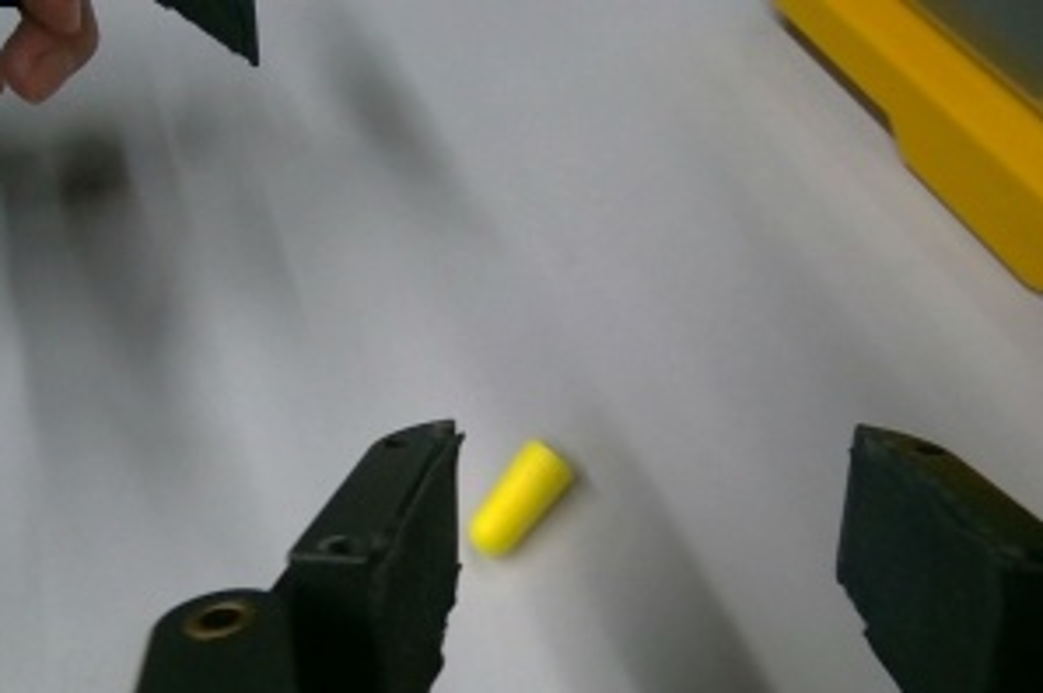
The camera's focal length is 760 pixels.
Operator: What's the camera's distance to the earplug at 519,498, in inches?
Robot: 6
